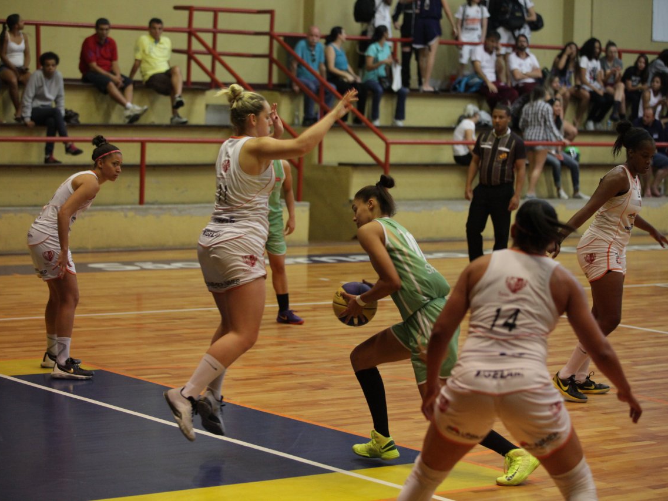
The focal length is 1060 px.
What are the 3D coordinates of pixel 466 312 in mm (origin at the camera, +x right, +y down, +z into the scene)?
(488, 228, 3927)

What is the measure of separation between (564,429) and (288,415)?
2.97m

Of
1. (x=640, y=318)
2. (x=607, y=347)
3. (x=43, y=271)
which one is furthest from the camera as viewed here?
(x=640, y=318)

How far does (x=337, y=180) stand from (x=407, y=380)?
9696 millimetres

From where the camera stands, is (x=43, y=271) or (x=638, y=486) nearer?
(x=638, y=486)

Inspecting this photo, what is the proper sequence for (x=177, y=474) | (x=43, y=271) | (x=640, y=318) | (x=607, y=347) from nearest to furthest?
(x=607, y=347), (x=177, y=474), (x=43, y=271), (x=640, y=318)

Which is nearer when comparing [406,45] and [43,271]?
[43,271]

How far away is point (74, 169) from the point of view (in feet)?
49.9

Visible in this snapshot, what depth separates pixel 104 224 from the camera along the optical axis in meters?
14.8

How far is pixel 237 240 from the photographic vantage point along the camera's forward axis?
5545 millimetres

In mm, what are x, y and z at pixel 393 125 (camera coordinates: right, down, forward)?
(1056, -2205, 18753)

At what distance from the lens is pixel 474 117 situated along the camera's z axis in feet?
61.1

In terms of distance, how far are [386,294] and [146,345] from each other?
13.4 ft

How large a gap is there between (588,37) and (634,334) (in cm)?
1466

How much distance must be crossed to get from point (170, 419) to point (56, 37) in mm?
12827

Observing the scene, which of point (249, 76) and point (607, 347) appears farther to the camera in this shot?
point (249, 76)

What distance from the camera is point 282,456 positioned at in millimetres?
5616

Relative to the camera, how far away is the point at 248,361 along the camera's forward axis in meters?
8.19

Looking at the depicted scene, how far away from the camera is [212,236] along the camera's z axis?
559 cm

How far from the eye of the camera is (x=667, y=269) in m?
14.5

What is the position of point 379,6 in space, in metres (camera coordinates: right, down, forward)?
(0.82, -4.45, 19.41)

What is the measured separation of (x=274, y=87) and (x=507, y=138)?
817 centimetres

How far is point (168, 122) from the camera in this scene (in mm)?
17258
